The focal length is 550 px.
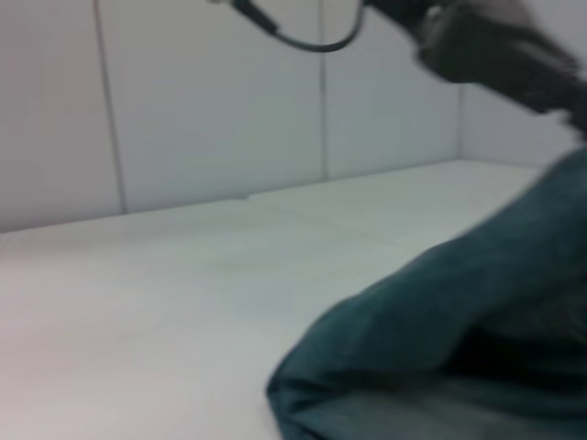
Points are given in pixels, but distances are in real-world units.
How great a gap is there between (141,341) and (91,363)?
0.133 feet

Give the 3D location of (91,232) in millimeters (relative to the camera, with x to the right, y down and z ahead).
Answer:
(-275, 15, 739)

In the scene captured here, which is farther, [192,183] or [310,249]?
[192,183]

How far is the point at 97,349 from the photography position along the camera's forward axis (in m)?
0.405

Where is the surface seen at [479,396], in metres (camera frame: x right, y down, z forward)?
(0.103, 0.101, 0.322)

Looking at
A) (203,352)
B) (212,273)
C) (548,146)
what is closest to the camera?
(203,352)

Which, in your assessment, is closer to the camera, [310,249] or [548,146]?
[310,249]

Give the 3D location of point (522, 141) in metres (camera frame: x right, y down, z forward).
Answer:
(0.426, -0.153, 1.071)

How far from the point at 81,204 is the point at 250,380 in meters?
0.535

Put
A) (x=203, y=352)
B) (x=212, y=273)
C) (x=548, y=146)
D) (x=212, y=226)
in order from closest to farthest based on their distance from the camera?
(x=203, y=352), (x=212, y=273), (x=212, y=226), (x=548, y=146)

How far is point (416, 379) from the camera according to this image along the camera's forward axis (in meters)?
0.337

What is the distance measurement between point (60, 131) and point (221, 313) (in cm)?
43.6

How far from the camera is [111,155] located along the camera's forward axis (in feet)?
2.610

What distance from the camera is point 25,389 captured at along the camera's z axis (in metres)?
0.353

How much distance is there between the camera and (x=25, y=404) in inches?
13.15

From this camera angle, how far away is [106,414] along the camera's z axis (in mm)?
323

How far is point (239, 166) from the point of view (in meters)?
0.908

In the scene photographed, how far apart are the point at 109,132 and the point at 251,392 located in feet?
1.817

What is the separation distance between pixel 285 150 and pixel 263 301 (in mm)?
499

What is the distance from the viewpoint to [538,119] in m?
1.036

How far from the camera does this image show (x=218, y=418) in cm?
31.7

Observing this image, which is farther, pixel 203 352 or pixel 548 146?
pixel 548 146

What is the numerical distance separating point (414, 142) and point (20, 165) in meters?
0.699
